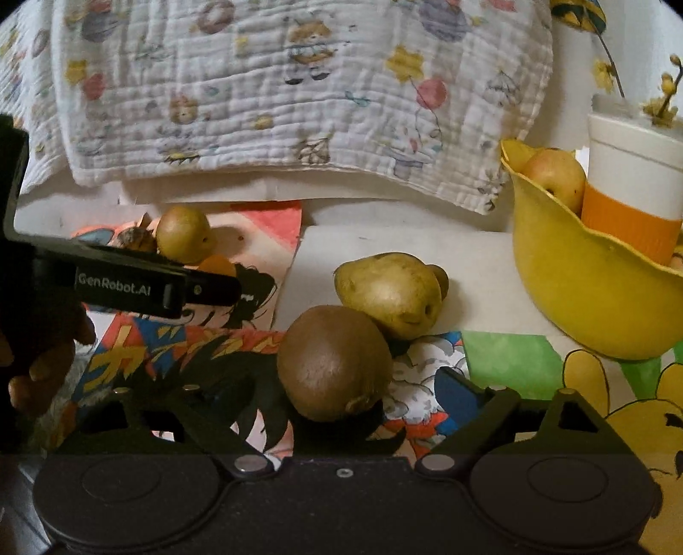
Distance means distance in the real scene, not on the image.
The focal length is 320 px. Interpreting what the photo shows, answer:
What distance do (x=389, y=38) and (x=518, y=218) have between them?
0.16 metres

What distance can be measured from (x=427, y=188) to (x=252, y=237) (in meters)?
0.17

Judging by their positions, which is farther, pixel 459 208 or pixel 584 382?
pixel 459 208

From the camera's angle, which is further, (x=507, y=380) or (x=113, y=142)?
(x=113, y=142)

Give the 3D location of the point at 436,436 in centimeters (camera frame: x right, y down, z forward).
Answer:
(4.5, 7.1, 14.4)

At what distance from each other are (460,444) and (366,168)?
0.769 ft

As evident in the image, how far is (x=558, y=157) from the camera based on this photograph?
18.0 cm

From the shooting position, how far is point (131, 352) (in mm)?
193

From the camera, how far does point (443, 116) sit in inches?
8.36

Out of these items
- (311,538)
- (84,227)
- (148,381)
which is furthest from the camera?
(84,227)

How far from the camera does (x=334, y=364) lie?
13.8 centimetres

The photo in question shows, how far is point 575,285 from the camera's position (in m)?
0.15

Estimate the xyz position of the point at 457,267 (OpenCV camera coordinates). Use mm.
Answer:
(94, -22, 257)

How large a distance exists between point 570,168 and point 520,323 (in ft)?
0.39

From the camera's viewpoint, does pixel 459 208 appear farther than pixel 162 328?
Yes

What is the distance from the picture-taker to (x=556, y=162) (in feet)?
0.59

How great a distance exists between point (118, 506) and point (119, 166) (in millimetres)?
309

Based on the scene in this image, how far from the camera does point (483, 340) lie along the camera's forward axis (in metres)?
0.19

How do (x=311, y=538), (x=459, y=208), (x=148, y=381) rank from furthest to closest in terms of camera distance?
(x=459, y=208) > (x=148, y=381) > (x=311, y=538)

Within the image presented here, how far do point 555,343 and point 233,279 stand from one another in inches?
8.59

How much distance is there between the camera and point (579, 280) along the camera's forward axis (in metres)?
0.15

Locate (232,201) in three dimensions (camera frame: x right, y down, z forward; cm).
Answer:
(-12.0, -9.7, 31.1)

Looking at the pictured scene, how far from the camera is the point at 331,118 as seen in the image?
228 millimetres
